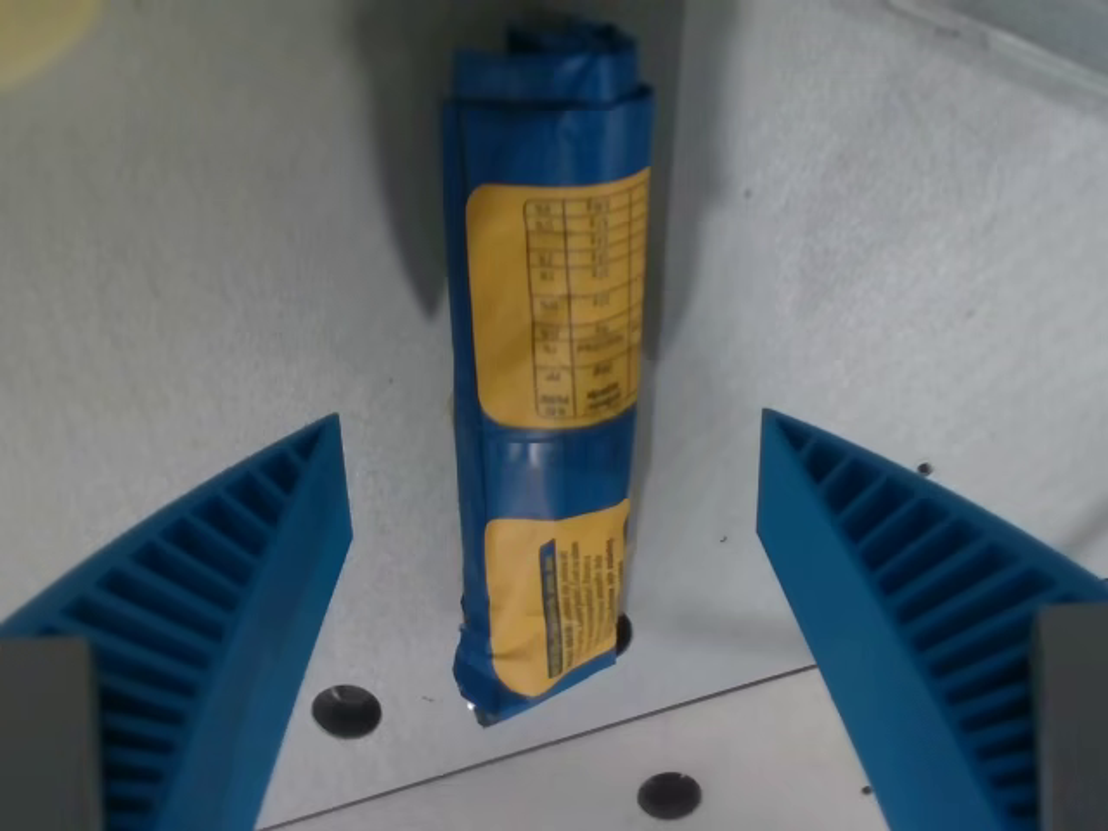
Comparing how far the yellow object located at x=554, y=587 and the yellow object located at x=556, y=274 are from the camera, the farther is the yellow object located at x=554, y=587.
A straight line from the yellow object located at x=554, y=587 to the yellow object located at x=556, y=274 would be 7.3 centimetres long.
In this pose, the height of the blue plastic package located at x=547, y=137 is 3.2 centimetres.
